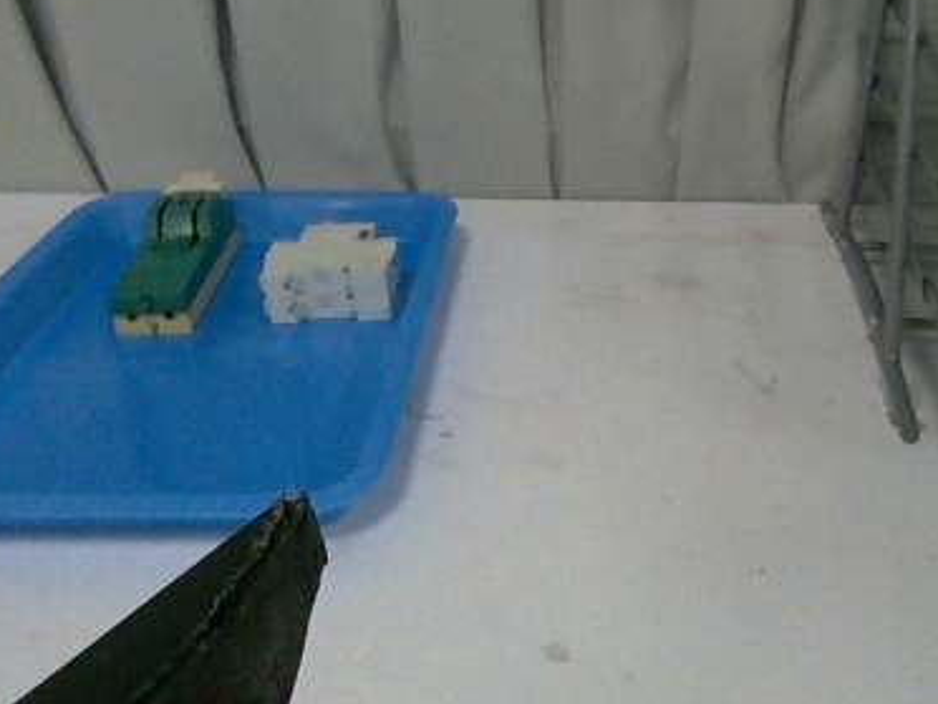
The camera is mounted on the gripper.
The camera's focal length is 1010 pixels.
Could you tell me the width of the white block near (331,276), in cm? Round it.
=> I'd estimate 8 cm.
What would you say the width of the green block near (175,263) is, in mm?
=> Something like 56 mm.
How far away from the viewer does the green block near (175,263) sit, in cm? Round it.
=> Approximately 62 cm.
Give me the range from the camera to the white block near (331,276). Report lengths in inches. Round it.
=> Roughly 24 in.
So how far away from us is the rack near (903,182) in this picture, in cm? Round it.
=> That's 55 cm.
